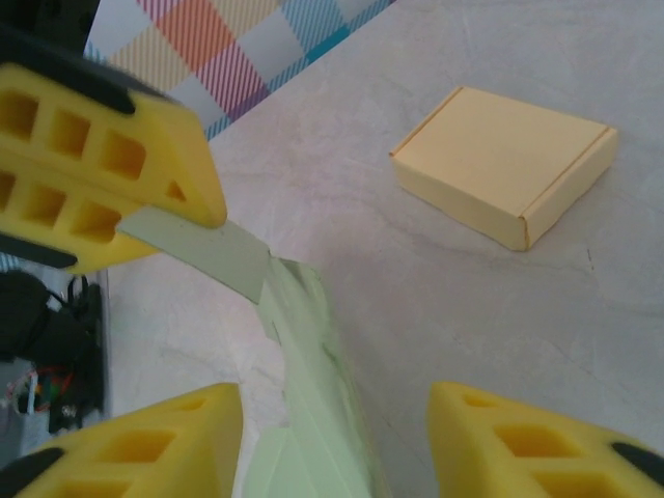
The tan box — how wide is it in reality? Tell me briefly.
Something like 153 millimetres.
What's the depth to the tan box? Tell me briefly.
Maybe 327 millimetres.
